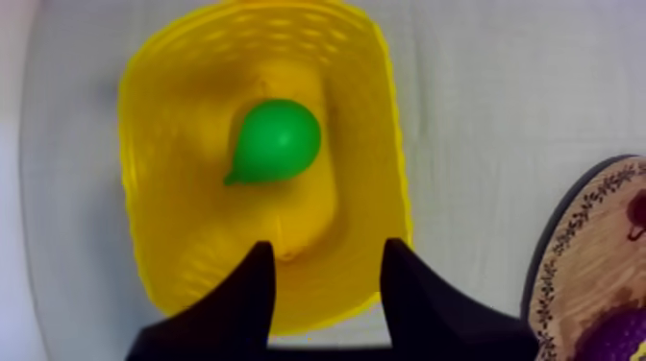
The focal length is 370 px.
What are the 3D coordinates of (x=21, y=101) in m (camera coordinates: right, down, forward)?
(-0.376, -0.103, 0.343)

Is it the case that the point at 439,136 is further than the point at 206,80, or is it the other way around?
the point at 439,136

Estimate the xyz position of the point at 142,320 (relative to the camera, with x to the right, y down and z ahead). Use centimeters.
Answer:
(-19.5, 14.9, 35.0)

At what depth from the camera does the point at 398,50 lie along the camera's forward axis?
1.136 ft

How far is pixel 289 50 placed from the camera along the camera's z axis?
311mm

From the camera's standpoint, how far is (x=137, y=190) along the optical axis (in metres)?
0.245

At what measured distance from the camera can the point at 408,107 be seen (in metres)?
0.348

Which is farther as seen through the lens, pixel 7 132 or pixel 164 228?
pixel 7 132

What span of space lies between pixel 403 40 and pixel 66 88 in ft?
1.234

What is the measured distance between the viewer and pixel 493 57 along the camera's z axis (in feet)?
1.133

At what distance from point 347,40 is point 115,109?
25.2cm

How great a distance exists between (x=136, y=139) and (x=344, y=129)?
0.176 metres

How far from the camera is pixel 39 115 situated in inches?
13.54

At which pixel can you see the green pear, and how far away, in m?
(273, 142), 0.280 m

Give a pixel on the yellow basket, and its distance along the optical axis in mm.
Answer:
(144, 240), 242 mm

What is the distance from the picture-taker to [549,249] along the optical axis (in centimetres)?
33.6

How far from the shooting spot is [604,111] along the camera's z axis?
34.5 cm

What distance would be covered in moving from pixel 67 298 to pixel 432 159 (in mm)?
439

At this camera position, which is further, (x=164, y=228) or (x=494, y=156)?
(x=494, y=156)
